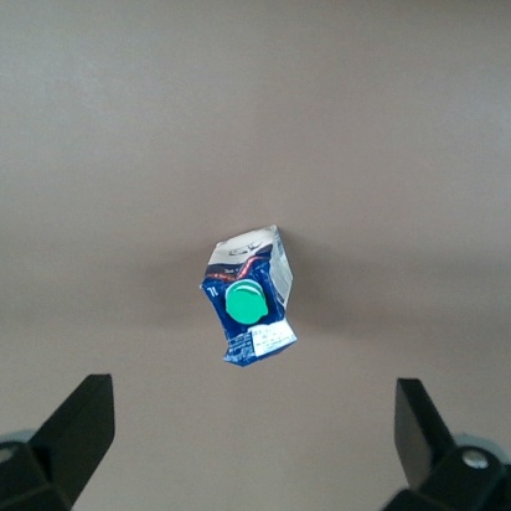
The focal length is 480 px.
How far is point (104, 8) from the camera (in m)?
0.539
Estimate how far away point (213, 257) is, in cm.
49.9
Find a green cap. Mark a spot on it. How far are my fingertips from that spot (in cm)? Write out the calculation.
Where the fingertips would meet: at (259, 390), depth ≈ 16.4 cm
Green cap: at (244, 305), depth ≈ 38.1 cm
Ahead = object depth − fingertip depth = 38.1 − 16.4 = 21.7 cm
Right of the fingertips ≈ -2.6 cm
Down from the fingertips ≈ 1.2 cm
Total distance = √(ahead² + right² + down²) = √(21.7² + (-2.6)² + 1.2²) = 21.9 cm
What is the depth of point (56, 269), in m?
0.576
